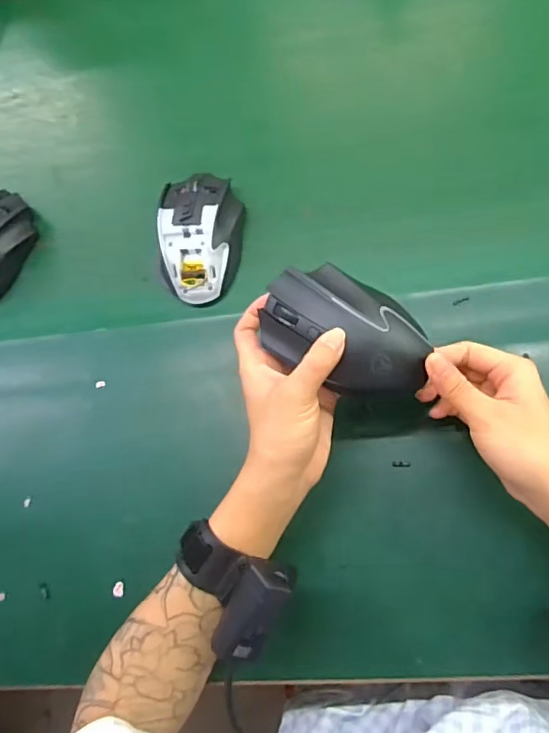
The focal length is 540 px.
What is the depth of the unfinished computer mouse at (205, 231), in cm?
46.9
